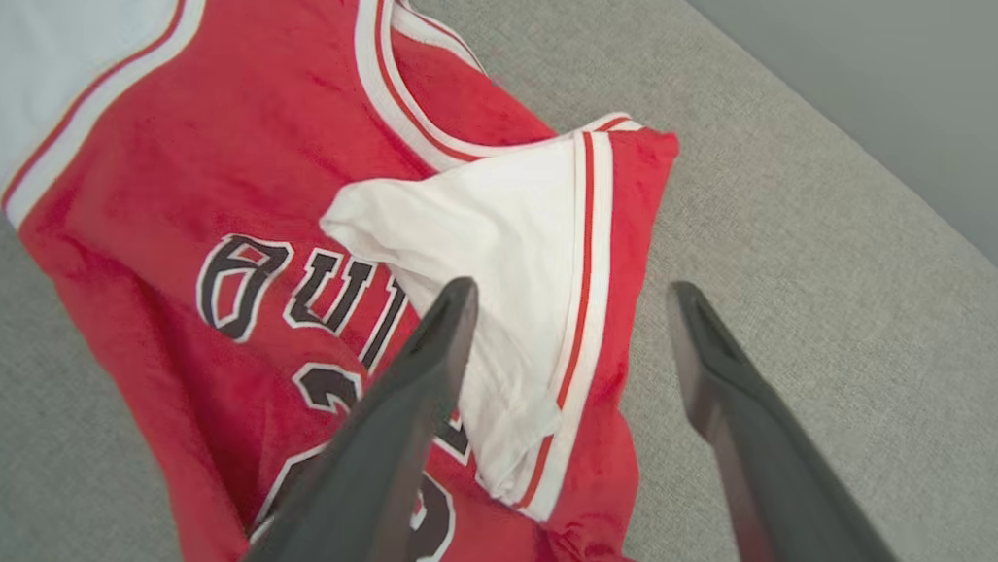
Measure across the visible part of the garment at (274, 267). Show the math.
True size ≈ 24.1 cm
Opposite edges: (42, 267), (643, 267)
Apparent size = 643 − 42 = 601 px
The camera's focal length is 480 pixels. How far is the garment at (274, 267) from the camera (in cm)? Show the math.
Distance = focal length × true size ÷ apparent size = 480 × 24.1 ÷ 601 = 19.2 cm
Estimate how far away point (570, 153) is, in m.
0.211
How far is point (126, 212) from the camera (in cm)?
17.9
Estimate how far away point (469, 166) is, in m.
0.202
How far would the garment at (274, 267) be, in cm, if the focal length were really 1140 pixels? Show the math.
Distance = focal length × true size ÷ apparent size = 1140 × 24.1 ÷ 601 = 45.7 cm
